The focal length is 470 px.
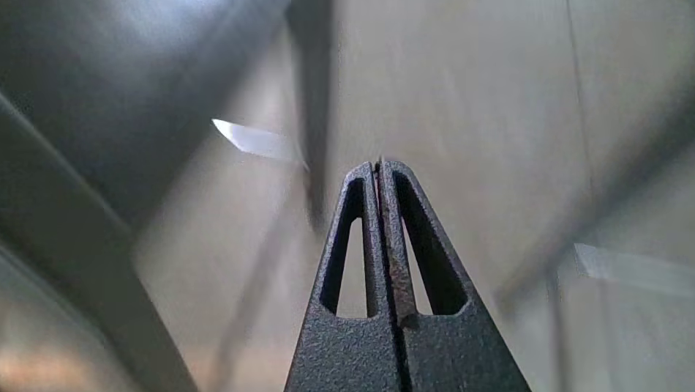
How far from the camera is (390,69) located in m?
1.165

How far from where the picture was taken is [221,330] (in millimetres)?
748

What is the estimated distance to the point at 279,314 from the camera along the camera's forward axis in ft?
2.530

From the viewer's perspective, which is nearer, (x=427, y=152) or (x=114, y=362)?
(x=114, y=362)

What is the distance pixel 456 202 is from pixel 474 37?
563 millimetres

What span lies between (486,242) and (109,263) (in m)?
0.675

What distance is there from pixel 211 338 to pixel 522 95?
2.913 ft

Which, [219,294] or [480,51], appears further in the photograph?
[480,51]

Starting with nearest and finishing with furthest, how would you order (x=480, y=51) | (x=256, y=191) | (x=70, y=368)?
(x=70, y=368) < (x=256, y=191) < (x=480, y=51)

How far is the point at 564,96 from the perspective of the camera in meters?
1.152

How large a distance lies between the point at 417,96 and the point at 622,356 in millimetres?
665

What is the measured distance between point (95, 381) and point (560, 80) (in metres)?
1.179

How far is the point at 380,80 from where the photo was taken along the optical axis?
113.6 centimetres

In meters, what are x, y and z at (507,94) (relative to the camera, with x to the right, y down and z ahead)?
(0.386, -0.243, 1.141)

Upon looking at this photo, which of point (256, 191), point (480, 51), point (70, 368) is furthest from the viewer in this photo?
point (480, 51)

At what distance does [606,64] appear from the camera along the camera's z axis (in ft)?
4.071

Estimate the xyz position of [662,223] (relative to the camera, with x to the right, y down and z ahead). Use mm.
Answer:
(627, 55, 942)

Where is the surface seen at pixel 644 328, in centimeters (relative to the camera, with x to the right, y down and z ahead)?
(50.5, 22.5, 80.4)

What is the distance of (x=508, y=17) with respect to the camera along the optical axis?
4.363ft

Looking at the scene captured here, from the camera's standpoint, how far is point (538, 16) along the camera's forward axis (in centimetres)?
134.4

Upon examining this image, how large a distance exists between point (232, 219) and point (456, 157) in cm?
48.3

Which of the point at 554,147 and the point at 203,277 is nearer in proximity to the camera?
the point at 203,277

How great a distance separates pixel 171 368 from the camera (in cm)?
71.0
